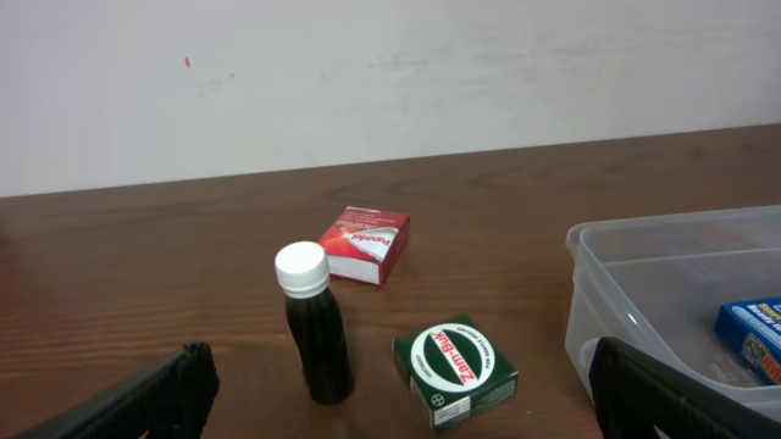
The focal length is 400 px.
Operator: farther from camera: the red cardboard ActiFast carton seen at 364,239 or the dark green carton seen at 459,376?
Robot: the red cardboard ActiFast carton
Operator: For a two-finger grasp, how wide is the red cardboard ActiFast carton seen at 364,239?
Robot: 7.8 cm
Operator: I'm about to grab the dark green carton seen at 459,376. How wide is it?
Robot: 6.2 cm
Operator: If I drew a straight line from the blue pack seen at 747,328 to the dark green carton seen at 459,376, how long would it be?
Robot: 19.5 cm
